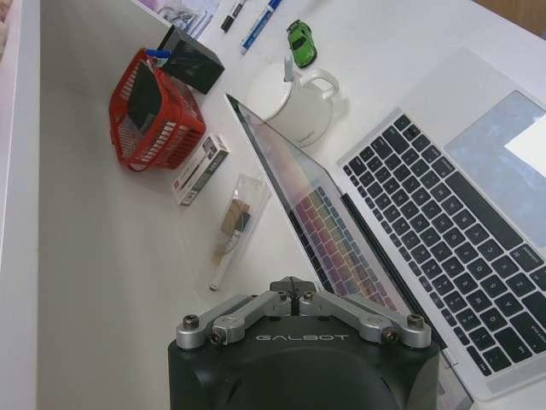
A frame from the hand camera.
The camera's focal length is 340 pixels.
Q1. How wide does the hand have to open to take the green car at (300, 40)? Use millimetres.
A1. 38 mm

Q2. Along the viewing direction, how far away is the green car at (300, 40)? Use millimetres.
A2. 541 mm

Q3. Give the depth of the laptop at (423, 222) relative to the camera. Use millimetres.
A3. 364 mm

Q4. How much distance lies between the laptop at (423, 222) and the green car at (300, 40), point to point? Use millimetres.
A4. 358 mm

